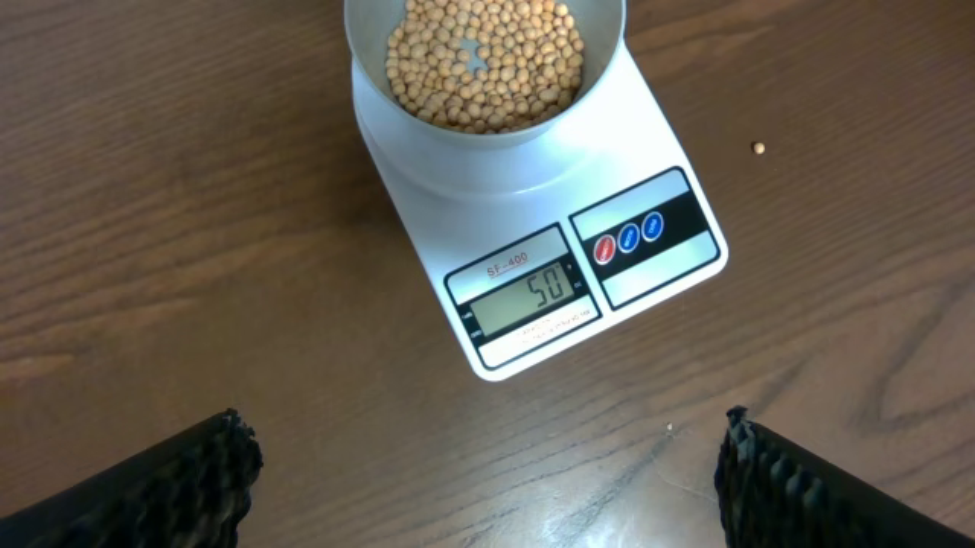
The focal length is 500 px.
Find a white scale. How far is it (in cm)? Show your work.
Location: (564, 229)
Edges: (407, 230), (660, 112)
Size in the image = √((660 − 407)² + (230 − 112)²) = 279 px
Real size ≈ 15.0 cm
Distance = focal length × real size ÷ size in the image = 500 × 15.0 ÷ 279 = 26.9 cm
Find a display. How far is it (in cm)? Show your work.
Location: (526, 297)
Edges: (478, 320), (566, 278)
Size in the image = √((566 − 478)² + (320 − 278)²) = 98 px
Real size ≈ 5.1 cm
Distance = focal length × real size ÷ size in the image = 500 × 5.1 ÷ 98 = 26.0 cm
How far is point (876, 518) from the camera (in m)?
0.062
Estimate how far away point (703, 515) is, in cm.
26.2
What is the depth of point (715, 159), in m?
0.287
